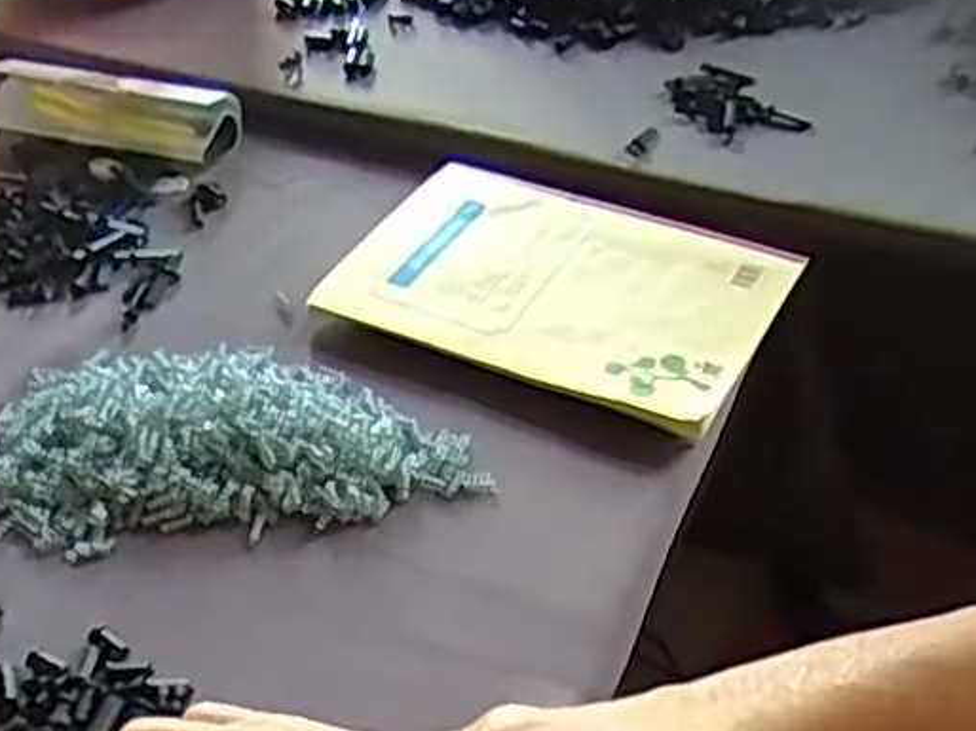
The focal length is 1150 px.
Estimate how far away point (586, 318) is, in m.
0.551
